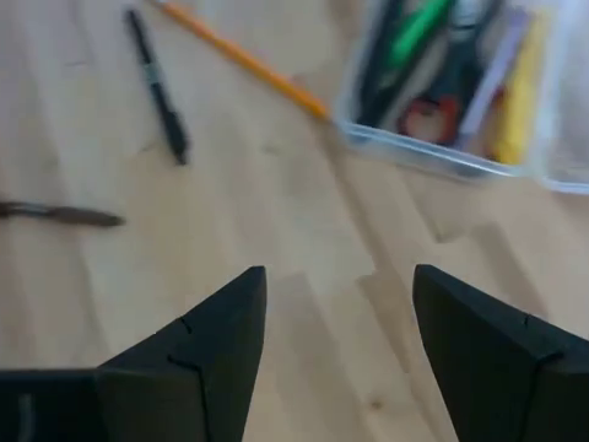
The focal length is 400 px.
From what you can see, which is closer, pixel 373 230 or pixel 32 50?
pixel 373 230

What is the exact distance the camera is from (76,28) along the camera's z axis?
1.053 ft

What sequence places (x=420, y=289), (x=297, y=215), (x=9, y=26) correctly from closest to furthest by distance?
1. (x=420, y=289)
2. (x=297, y=215)
3. (x=9, y=26)

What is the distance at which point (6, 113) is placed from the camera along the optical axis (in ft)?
1.01

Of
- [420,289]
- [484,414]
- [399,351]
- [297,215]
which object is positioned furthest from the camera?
[297,215]

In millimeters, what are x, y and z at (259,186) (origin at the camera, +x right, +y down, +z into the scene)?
(-24, -24, 281)

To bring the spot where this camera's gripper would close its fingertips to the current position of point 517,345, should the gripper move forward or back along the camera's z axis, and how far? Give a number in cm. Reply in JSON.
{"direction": "back", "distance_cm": 4.6}

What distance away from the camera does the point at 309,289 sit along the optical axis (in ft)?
0.86

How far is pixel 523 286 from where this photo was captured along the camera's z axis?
9.96 inches

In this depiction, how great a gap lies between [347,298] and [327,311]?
0.052ft

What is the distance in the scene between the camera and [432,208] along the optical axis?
0.27 metres

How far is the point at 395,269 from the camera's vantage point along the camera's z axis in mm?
261

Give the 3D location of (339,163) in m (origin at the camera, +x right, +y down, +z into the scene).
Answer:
(0.032, -0.040, 0.281)

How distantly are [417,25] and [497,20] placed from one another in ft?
0.22

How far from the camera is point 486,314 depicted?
0.07 meters

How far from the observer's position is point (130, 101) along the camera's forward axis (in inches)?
11.92

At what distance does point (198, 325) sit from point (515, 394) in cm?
5.4

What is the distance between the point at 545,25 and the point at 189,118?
0.923 feet

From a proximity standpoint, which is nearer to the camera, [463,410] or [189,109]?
[463,410]

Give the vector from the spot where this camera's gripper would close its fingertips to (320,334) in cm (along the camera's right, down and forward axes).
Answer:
(0.2, 5.4, 14.7)

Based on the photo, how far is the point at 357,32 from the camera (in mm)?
306

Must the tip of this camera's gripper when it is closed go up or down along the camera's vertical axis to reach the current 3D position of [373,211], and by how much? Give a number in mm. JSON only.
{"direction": "up", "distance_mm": 25}

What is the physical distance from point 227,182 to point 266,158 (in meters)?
0.03

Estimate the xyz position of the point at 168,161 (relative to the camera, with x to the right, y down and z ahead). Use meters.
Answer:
(-0.090, -0.043, 0.290)

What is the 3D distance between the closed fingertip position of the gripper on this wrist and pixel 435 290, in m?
0.03

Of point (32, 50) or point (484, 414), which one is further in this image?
point (32, 50)

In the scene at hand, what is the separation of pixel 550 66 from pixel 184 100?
273mm
